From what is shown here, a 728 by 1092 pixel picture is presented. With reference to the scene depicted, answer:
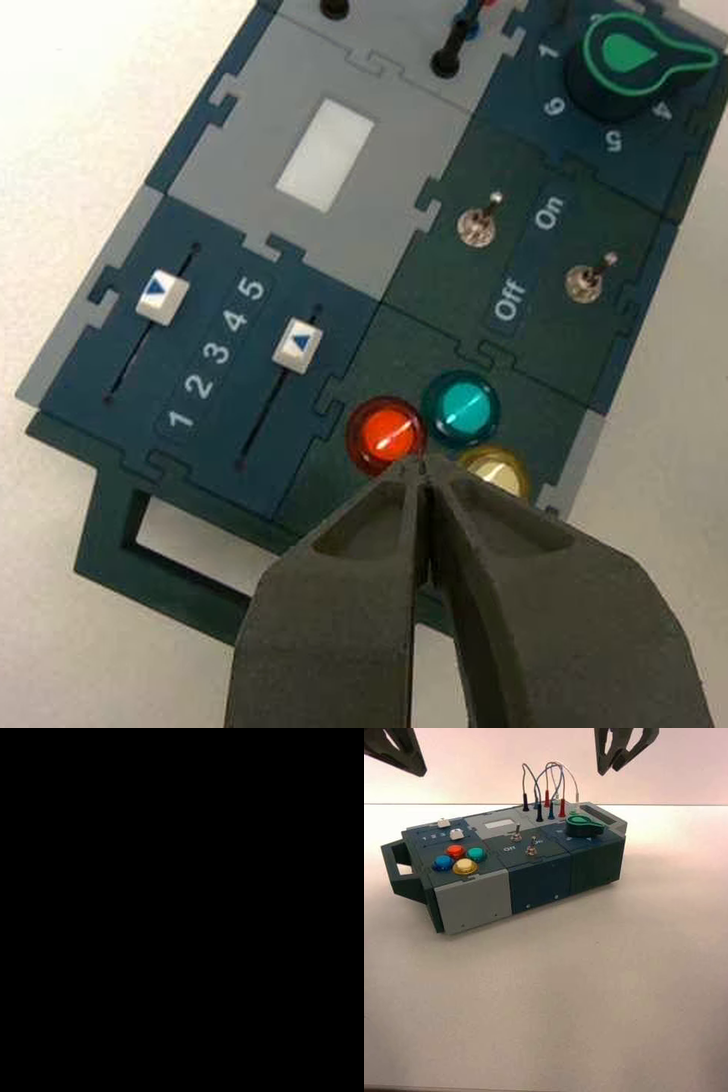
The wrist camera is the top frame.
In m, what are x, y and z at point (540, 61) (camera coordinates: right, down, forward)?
(0.084, -0.143, 0.307)

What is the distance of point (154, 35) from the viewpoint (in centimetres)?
37.9

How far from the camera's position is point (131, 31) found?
37.7 cm

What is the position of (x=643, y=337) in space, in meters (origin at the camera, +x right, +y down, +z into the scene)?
(0.166, -0.016, 0.386)

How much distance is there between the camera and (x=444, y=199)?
0.29m

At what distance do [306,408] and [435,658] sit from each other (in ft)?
0.55

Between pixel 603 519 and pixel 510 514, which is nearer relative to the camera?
pixel 510 514

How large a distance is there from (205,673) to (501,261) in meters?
0.24

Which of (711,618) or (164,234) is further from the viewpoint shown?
(711,618)

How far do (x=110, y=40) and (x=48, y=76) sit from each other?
0.133ft

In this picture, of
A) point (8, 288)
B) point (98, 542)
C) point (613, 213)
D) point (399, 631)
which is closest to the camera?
point (399, 631)

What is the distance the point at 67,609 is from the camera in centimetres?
32.2

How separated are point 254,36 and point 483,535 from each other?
0.880 feet

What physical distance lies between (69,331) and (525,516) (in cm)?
21.5

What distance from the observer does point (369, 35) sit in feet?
0.98

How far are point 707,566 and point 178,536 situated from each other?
0.958 feet

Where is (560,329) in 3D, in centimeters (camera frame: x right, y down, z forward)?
(8.6, -1.5, 28.6)

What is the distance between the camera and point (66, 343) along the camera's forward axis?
25.8 centimetres

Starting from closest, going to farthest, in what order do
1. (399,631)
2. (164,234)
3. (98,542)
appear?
(399,631), (98,542), (164,234)

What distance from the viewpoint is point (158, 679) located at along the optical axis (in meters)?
0.32

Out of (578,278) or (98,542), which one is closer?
(98,542)

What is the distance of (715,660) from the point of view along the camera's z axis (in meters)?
0.36

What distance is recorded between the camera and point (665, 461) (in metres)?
0.37
